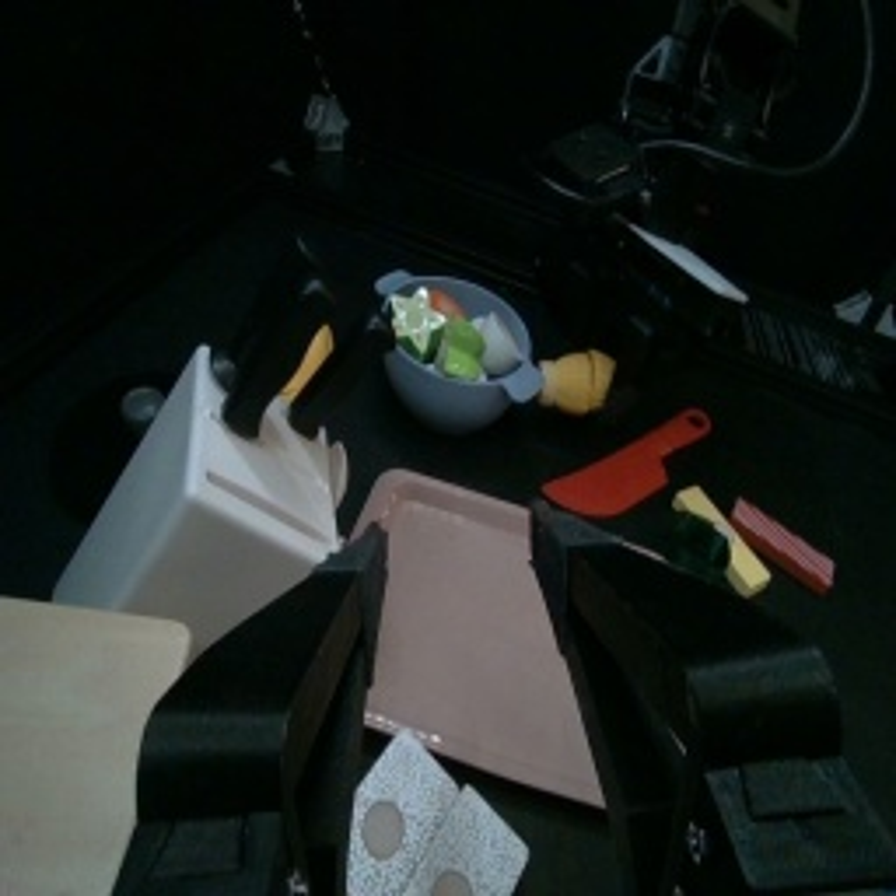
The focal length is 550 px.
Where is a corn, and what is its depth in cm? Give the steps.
Position in the image: (582, 372)
Edges: (544, 383), (610, 383)
Size in the image = 610 - 544 = 66 px
True size: about 5.5 cm
Distance from the camera = focal length * true size / size in the image = 550 * 5.5 / 66 = 45.8 cm
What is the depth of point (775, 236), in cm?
76.9
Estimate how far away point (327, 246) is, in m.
0.660
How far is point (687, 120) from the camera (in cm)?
38.8
